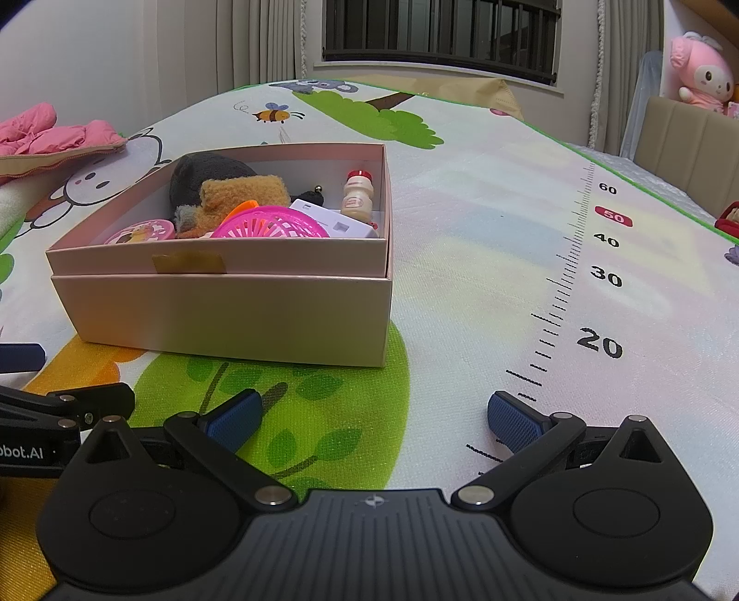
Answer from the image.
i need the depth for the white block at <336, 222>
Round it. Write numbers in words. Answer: twenty centimetres
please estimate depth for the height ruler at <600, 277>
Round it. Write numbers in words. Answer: twenty-four centimetres
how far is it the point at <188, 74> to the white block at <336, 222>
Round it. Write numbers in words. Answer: one hundred seventy-four centimetres
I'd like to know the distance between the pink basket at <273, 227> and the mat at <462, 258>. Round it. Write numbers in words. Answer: fourteen centimetres
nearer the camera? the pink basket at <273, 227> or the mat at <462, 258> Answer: the pink basket
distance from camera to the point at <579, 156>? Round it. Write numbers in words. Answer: forty-nine centimetres
